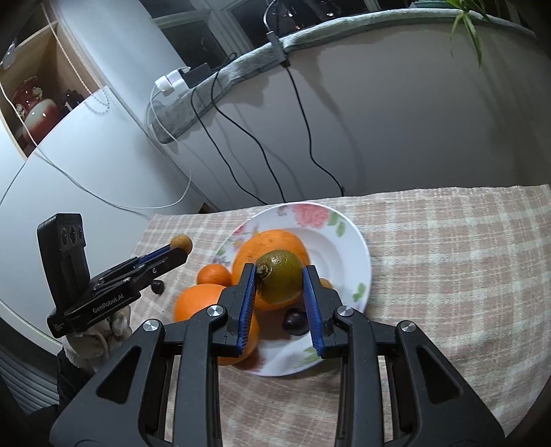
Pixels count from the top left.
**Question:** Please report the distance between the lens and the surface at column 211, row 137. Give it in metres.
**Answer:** About 0.462 metres.

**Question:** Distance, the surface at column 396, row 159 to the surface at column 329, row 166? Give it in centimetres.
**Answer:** Approximately 14.5 centimetres.

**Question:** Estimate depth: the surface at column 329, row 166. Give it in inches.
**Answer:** That's 17.2 inches.

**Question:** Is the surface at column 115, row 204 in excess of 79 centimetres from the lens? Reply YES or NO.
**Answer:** NO

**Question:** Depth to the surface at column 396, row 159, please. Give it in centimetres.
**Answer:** I'd estimate 36.0 centimetres.

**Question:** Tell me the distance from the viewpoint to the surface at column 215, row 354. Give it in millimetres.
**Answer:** Depth: 63 millimetres.

